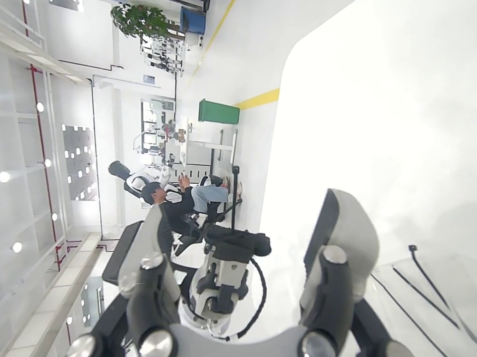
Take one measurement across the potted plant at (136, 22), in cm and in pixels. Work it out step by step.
True size ≈ 118.3 cm
Endpoints: (113, 20), (177, 26)
Size in pixels = sqrt((177 - 113)^2 + (26 - 20)^2) = 64 px
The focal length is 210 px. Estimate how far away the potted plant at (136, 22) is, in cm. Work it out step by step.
Distance = focal length * true size / size in pixels = 210 * 118.3 / 64 = 388.2 cm
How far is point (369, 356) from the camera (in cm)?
6.7
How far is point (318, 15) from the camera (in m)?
1.325
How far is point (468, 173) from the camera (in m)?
0.167
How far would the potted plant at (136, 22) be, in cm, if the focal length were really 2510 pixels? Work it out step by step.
Distance = focal length * true size / size in pixels = 2510 * 118.3 / 64 = 4639.6 cm
